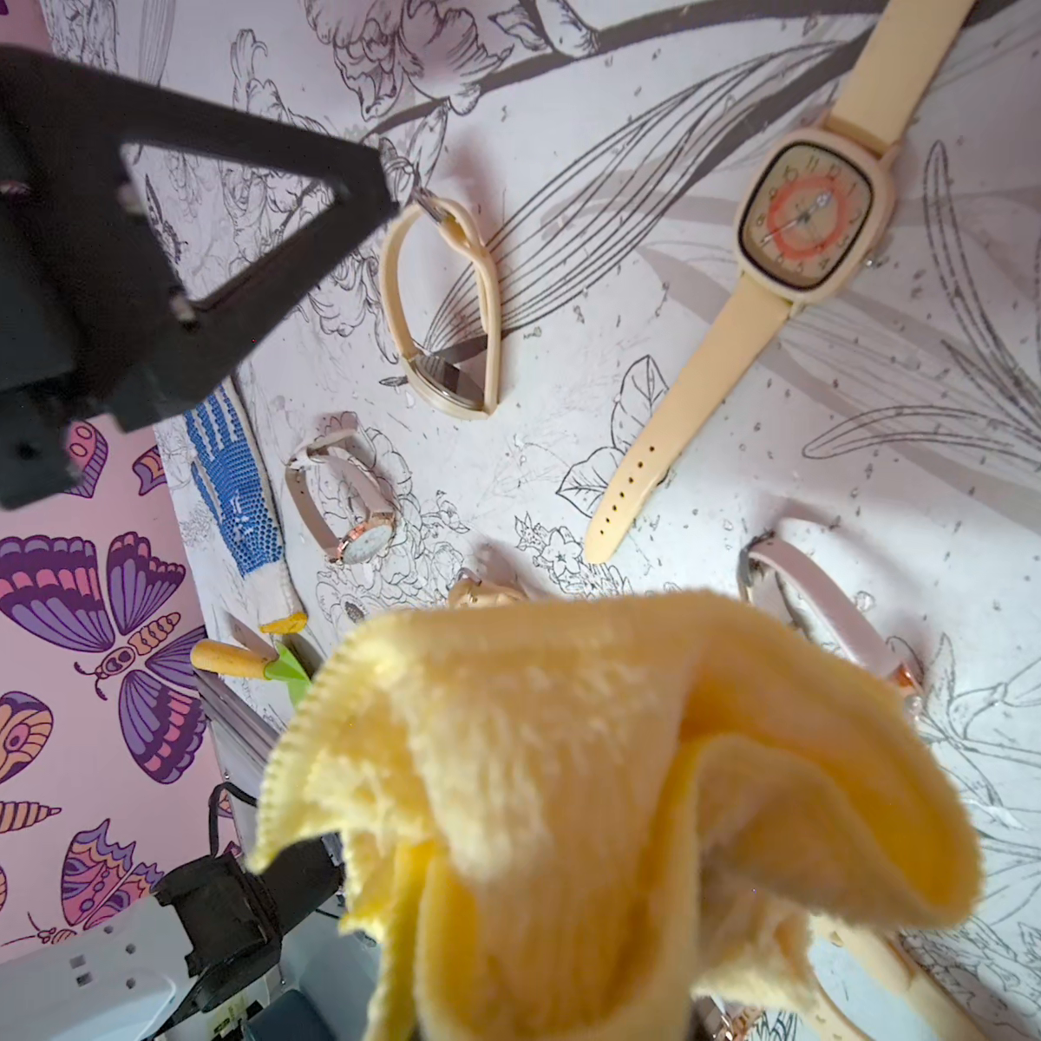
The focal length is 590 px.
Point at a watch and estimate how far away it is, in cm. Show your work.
Position in the image: (348, 547)
Edges: (313, 440), (369, 558)
Size in pixels = sqrt((369 - 313)^2 + (558 - 440)^2) = 131 px
Real size: about 6.9 cm
Depth = focal length * real size / size in pixels = 590 * 6.9 / 131 = 31.1 cm
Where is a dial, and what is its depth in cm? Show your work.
Position in the image: (810, 200)
Edges: (756, 186), (853, 243)
Size in pixels = sqrt((853 - 756)^2 + (243 - 186)^2) = 113 px
Real size: about 2.8 cm
Depth = focal length * real size / size in pixels = 590 * 2.8 / 113 = 14.6 cm
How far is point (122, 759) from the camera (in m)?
0.663
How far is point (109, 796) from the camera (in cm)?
65.9
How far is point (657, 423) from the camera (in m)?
0.185
